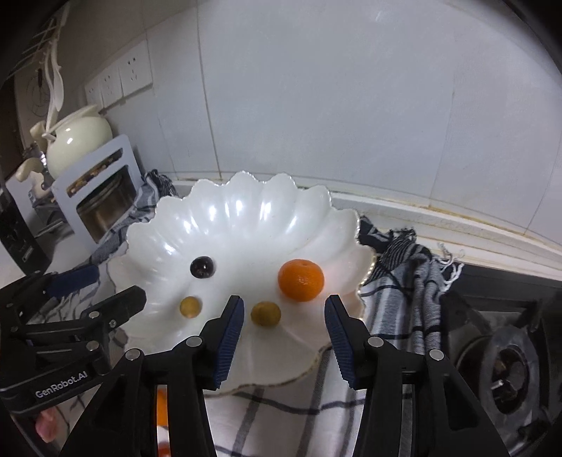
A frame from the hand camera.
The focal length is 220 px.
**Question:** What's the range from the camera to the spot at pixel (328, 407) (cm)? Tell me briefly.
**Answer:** Estimated at 14.4 centimetres.

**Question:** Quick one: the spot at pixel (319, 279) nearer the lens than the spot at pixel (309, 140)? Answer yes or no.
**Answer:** yes

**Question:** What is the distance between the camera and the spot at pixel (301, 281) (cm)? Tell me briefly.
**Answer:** 20.1 centimetres.

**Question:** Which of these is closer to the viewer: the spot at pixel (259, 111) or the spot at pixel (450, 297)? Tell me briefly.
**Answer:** The spot at pixel (450, 297).

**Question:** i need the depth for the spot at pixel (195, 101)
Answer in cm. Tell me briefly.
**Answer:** The depth is 25.7 centimetres.

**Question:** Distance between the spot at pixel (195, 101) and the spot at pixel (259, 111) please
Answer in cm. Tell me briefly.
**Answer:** ~10.8 centimetres

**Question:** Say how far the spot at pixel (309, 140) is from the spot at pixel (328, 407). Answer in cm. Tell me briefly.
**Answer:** They're about 30.3 centimetres apart.

